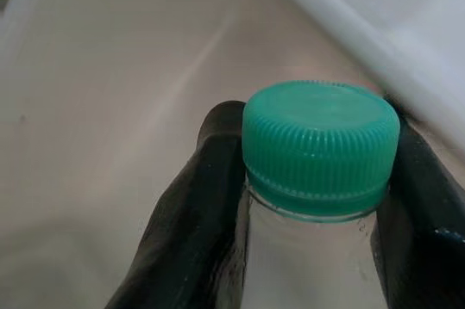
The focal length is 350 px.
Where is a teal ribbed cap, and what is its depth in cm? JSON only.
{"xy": [319, 139], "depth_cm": 6.0}
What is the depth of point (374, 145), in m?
0.063
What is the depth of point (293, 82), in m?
0.083
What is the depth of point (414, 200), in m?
0.061
